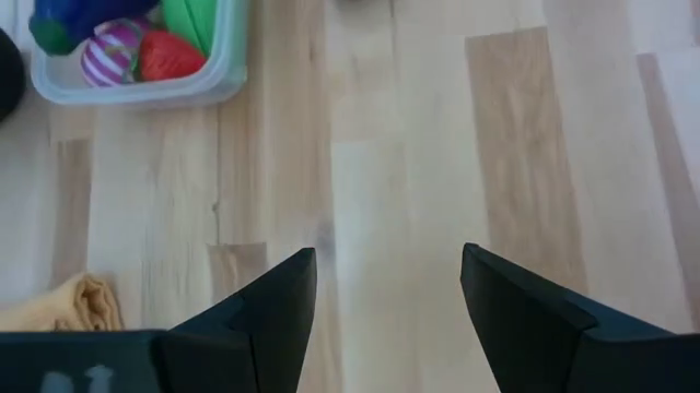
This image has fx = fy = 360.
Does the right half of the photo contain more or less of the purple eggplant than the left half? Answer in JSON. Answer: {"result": "less"}
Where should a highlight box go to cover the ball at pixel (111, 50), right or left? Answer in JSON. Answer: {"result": "left"}
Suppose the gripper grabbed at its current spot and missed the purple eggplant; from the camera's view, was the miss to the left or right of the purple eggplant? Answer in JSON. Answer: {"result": "right"}
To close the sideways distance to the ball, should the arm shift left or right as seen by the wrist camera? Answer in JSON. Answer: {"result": "left"}
